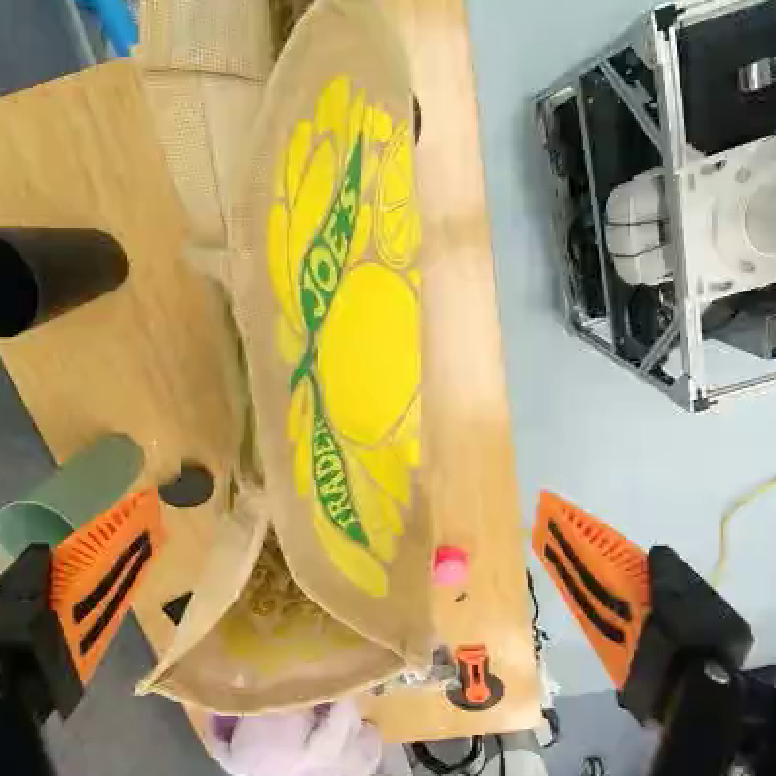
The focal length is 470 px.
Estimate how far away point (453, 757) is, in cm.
105.0
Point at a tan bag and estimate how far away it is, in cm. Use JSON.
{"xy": [353, 607], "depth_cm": 30.4}
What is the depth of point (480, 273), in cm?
51.1
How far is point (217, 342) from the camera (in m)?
0.55
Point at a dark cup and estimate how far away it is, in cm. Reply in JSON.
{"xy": [2, 277], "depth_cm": 43.6}
